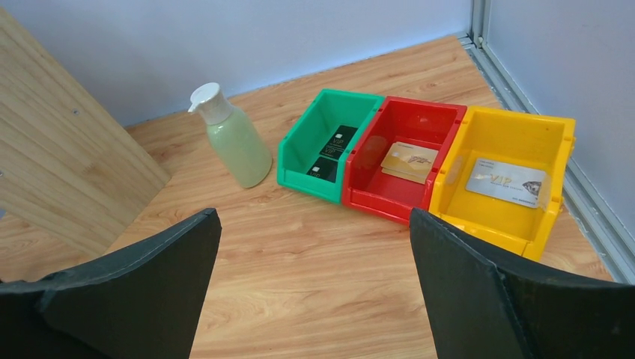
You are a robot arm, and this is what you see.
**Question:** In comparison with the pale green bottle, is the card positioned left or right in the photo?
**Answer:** right

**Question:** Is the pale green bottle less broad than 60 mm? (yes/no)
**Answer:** no

